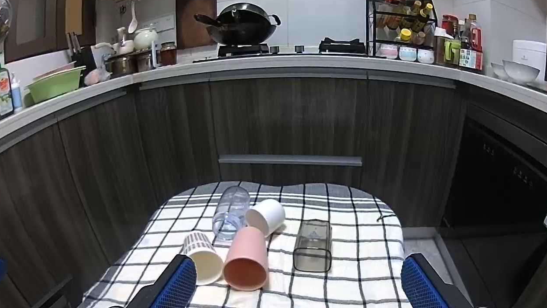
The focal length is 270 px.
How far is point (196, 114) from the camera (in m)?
1.015
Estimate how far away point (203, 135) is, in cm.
105.8
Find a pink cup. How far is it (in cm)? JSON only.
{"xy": [247, 253], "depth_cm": 41.0}
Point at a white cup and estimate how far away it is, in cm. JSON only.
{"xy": [266, 216], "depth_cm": 52.6}
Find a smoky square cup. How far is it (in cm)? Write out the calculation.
Position in the image: (314, 245)
Endpoints: (294, 246), (331, 246)
Size in pixels = 331 - 294 = 37 px
Real size: about 7.3 cm
Distance = focal length * real size / size in pixels = 270 * 7.3 / 37 = 53.3 cm
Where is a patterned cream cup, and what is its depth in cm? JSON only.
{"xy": [203, 256], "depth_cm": 42.3}
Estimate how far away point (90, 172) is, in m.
0.765
